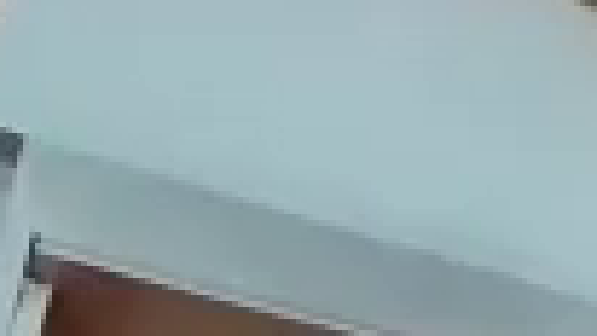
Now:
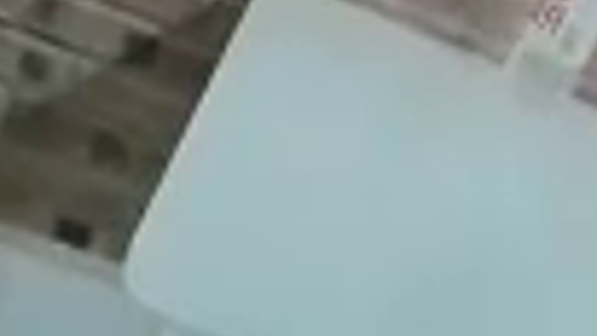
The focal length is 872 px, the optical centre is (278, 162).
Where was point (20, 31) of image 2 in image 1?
out of view
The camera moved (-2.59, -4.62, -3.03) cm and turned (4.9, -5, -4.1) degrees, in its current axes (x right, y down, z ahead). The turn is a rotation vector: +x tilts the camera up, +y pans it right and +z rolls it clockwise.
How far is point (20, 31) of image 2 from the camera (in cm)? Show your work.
Match in image 1: out of view, so can't triangulate
Estimated depth ≈ 88.3 cm
